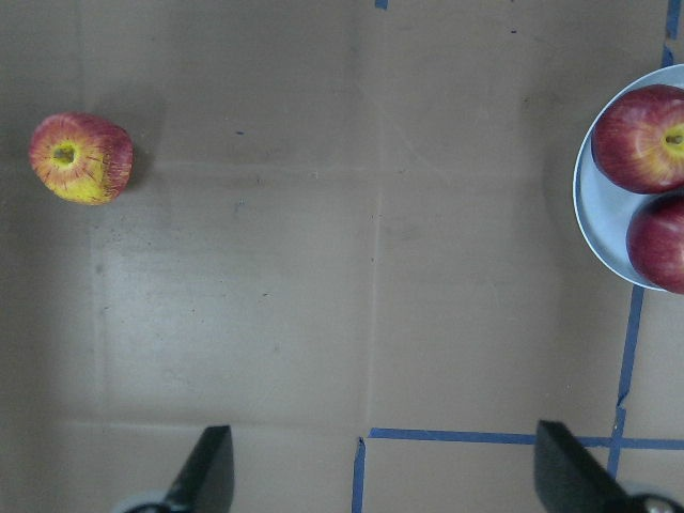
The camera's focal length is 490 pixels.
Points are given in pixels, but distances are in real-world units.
[request] How far is the point at <588, 148> to the point at <187, 362>? Tell me briefly.
[reply] It comes to 39.3 cm.
[request] what depth is the point at <566, 200> at
Tell me briefly.
[reply] I'd estimate 42.1 cm.
[request] Quick one: depth of the point at <588, 148>? Tell me briefly.
[reply] I'd estimate 40.5 cm.
[request] Please estimate how far the point at <566, 200> lies from the point at <34, 273>. Tell me briefly.
[reply] Roughly 47.1 cm in a straight line.
